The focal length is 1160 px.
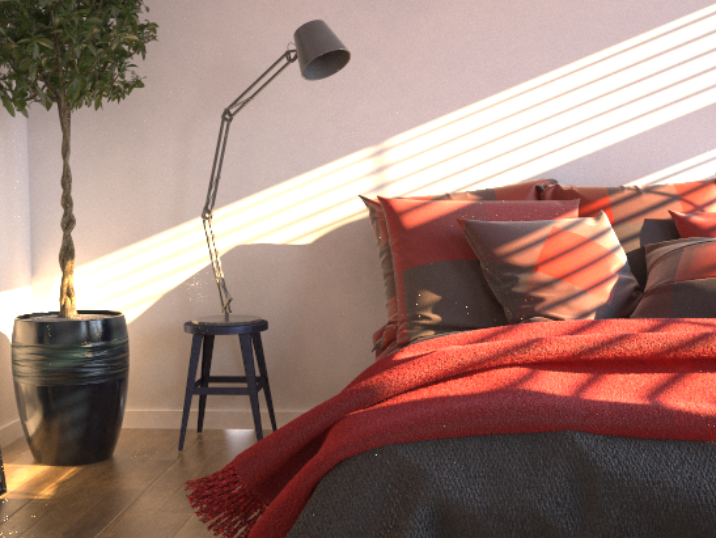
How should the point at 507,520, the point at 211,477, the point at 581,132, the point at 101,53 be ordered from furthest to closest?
the point at 581,132 > the point at 101,53 > the point at 211,477 > the point at 507,520

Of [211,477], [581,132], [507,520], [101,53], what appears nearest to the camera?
[507,520]

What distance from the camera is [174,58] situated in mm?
4805

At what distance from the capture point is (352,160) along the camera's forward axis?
477 cm

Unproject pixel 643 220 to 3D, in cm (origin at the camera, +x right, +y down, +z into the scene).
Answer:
(104, -18, 430)

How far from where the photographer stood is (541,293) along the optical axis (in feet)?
12.6

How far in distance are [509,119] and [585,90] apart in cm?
32

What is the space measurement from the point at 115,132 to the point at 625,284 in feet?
7.24

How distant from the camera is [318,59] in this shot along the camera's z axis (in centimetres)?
424

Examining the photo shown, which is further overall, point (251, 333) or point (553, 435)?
point (251, 333)

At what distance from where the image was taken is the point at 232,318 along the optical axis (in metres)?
4.57

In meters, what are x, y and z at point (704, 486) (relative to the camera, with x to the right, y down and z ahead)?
(0.71, 0.45, 2.43)

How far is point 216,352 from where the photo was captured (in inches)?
192

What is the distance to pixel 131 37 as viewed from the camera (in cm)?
404

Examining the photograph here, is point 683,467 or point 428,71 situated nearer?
point 683,467

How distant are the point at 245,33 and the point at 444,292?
1512 millimetres

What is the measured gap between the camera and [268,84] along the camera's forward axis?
478 centimetres

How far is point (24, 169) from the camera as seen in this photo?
191 inches

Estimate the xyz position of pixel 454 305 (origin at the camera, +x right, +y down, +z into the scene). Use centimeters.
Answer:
(33, 12, 399)

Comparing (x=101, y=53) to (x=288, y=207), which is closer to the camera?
(x=101, y=53)

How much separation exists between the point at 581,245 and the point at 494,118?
0.90m

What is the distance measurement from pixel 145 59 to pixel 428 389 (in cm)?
256

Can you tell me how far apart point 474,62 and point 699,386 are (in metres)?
2.31
